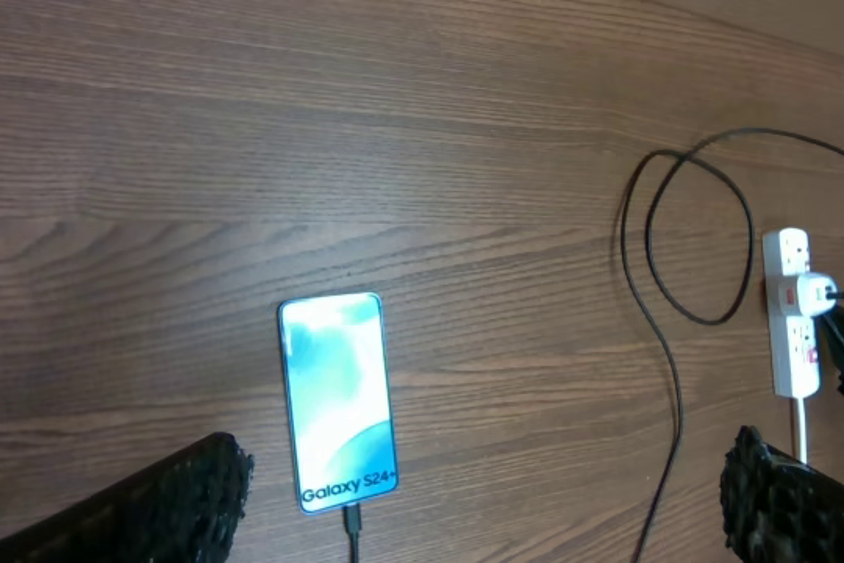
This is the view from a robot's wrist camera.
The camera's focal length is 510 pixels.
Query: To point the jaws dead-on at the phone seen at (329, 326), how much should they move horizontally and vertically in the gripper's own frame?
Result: Left by 0.123 m, then down by 0.126 m
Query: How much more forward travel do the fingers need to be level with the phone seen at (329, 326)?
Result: 0.258 m
